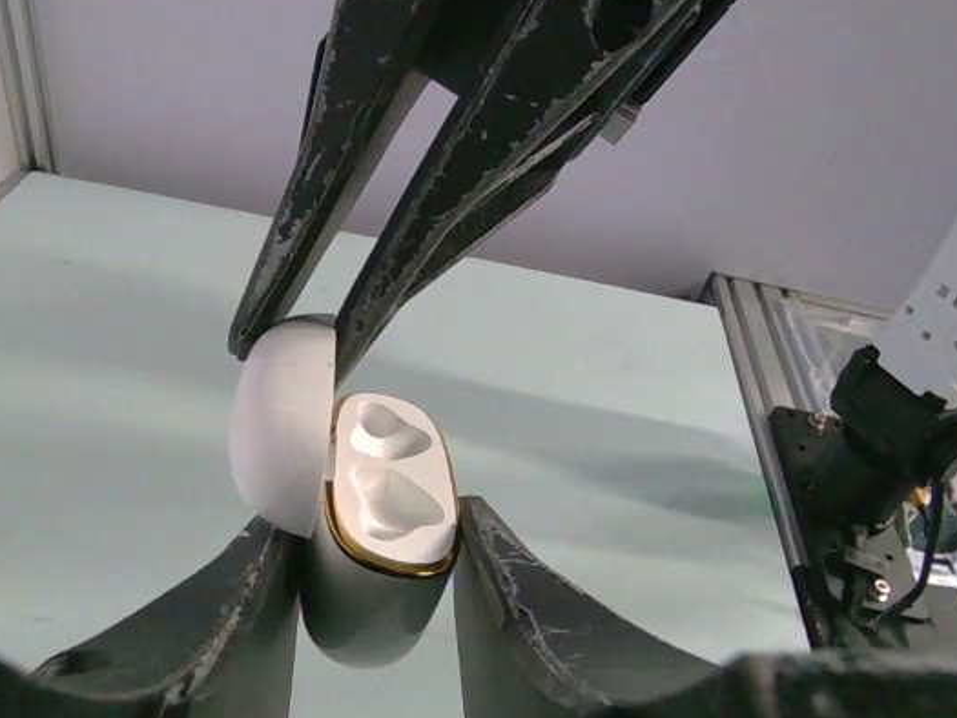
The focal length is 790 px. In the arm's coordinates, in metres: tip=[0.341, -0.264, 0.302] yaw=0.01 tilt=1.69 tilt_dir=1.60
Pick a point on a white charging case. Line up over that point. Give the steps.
White charging case: at (370, 523)
Spot straight below the gripper: (381, 514)
Gap right in the image ≈ -0.003 m
Gap up in the image ≈ -0.018 m
Image right, in the arm's axes = (cos(yaw), sin(yaw)) = (cos(0.01), sin(0.01)) = (1.000, 0.010)
Image up, in the arm's axes = (-sin(yaw), cos(yaw)) = (-0.010, 1.000)
Move = gap right * image right + gap up * image up = -0.003 * (1.000, 0.010) + (-0.018) * (-0.010, 1.000) = (-0.003, -0.018) m
Target = tip + move = (0.341, -0.264) + (-0.003, -0.018) = (0.338, -0.282) m
Distance to move = sqrt((-0.003)^2 + (-0.018)^2) = 0.018 m
Lined up to begin with (within 0.02 m)? 0.018 < 0.02, so yes
